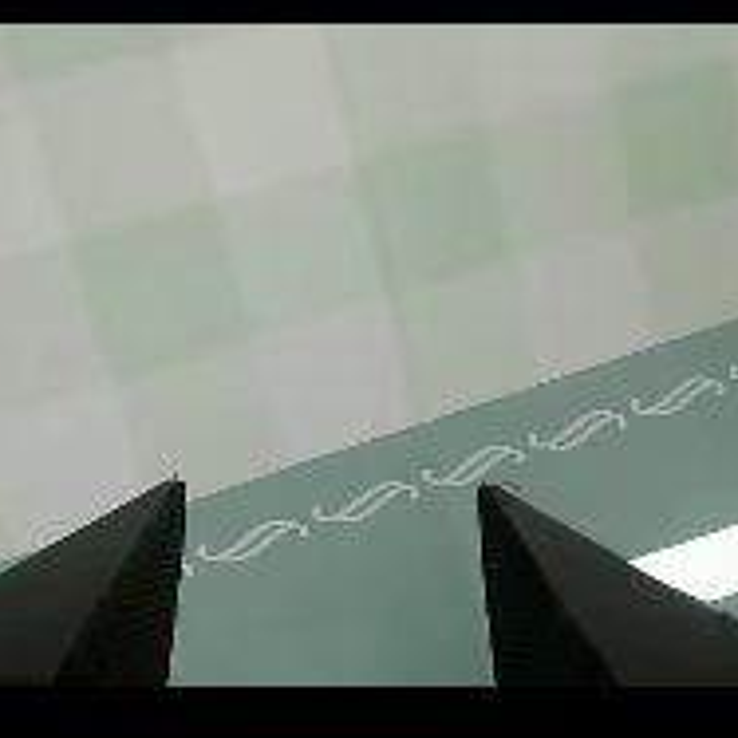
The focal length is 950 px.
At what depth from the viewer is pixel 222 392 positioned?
26.2 centimetres

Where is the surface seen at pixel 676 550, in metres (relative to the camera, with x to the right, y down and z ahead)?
(0.101, 0.060, 0.314)

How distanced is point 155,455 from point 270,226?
0.070 metres

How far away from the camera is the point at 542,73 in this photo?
265 millimetres

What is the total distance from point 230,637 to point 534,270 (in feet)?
0.459

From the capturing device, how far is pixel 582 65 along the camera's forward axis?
0.268 m

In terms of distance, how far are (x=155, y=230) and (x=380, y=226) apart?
0.201 ft

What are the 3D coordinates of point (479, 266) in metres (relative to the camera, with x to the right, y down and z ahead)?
(0.032, -0.030, 0.274)

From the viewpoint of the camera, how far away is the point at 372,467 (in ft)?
0.915

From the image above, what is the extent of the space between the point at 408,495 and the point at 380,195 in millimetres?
89

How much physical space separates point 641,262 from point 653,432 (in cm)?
5.5

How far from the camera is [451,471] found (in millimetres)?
286

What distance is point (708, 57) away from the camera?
277 millimetres

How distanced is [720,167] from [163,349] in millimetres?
173

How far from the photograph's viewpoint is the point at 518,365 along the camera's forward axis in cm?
28.4

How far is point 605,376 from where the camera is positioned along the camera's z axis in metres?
0.293

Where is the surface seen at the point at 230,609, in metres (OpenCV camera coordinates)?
(-0.040, 0.071, 0.277)

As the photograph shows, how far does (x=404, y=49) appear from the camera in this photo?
254 mm
